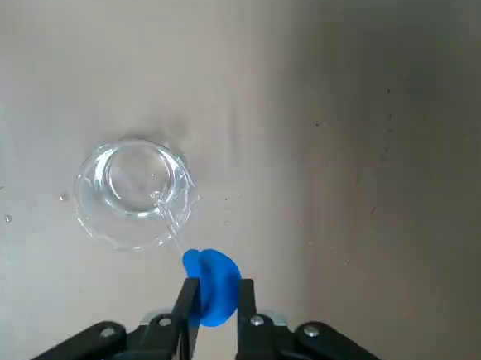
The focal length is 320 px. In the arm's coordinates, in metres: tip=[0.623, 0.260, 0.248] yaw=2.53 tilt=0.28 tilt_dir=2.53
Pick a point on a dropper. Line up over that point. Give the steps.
Dropper: pixel (171, 222)
Spot straight below the gripper: (221, 294)
Offset right in the image ≈ -0.006 m
Offset up in the image ≈ -0.020 m (measured parallel to the ground, though from here the point appears above the landing spot)
Image right, in the arm's axes = (cos(yaw), sin(yaw)) = (cos(2.53), sin(2.53)) = (-0.819, 0.574)
Image up, in the arm's axes = (-sin(yaw), cos(yaw)) = (-0.574, -0.819)
Move = offset right · image right + offset up · image up = -0.006 · (-0.819, 0.574) + (-0.020) · (-0.574, -0.819) = (0.016, 0.013) m
Target = tip + move = (0.623, 0.260) + (0.016, 0.013) = (0.639, 0.273) m
Distance to move = √(0.016² + 0.013²) = 0.021 m
Lined up to begin with (within 0.02 m)? 0.021 ≥ 0.02, so no
